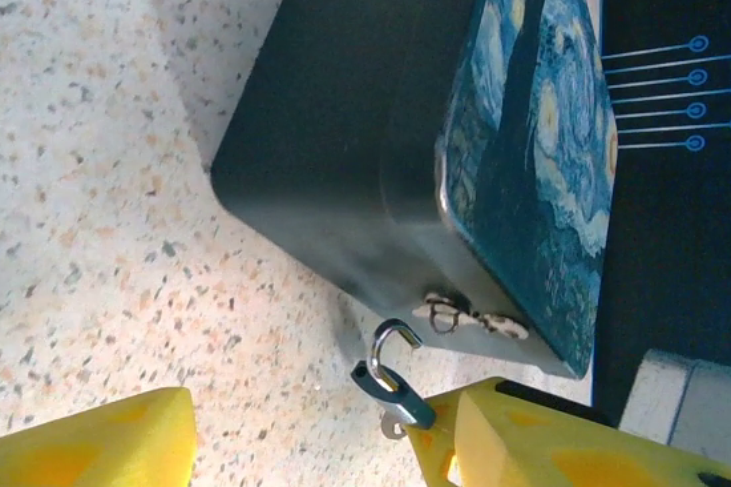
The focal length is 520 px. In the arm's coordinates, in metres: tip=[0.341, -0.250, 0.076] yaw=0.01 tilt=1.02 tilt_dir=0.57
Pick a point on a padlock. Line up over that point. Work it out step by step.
Padlock: pixel (378, 379)
Spot straight below the gripper: (122, 358)
Gap right in the image: about 0.080 m
Gap up in the image: about -0.019 m
Image right, in the arm's axes = (cos(yaw), sin(yaw)) = (cos(0.01), sin(0.01)) = (1.000, 0.010)
Image up, in the arm's axes = (-sin(yaw), cos(yaw)) = (-0.010, 1.000)
Move = gap right * image right + gap up * image up = 0.080 * (1.000, 0.010) + (-0.019) * (-0.010, 1.000) = (0.080, -0.018) m
New position = tip + move = (0.341, -0.250) + (0.080, -0.018) = (0.421, -0.268) m
Length of the move = sqrt(0.080^2 + (-0.018)^2) = 0.082 m
Already lined up (within 0.02 m)? 0.082 >= 0.02, so no
